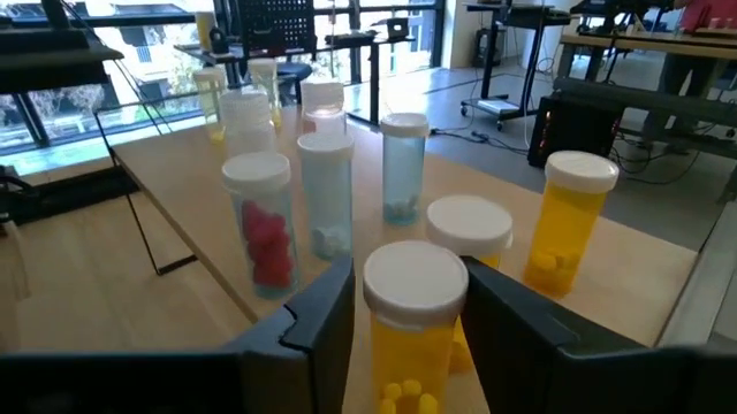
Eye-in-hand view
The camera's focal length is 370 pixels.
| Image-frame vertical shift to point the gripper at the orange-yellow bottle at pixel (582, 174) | up |
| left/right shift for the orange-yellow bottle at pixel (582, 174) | right by 6.8 cm |
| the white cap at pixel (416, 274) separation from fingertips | 1.8 cm |
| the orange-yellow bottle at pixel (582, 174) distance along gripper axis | 4.2 cm |
